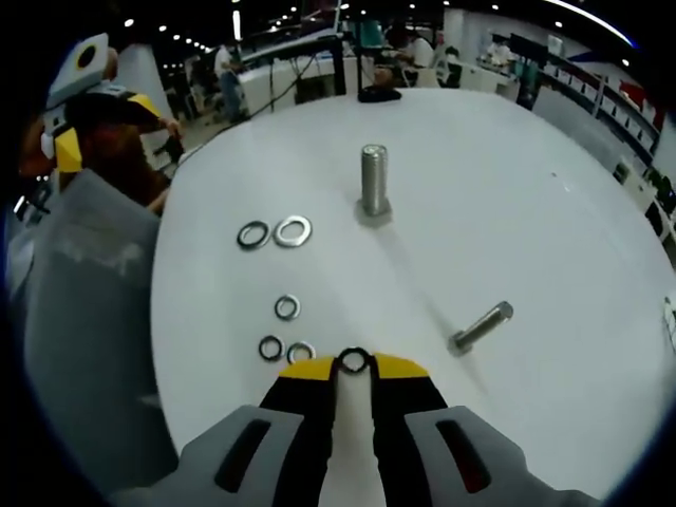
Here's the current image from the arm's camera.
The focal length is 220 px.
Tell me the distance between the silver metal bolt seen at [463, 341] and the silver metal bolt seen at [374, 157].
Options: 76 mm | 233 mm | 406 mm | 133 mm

133 mm

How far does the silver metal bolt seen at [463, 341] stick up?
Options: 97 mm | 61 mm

61 mm

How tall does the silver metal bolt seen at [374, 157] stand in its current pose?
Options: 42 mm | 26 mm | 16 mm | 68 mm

68 mm

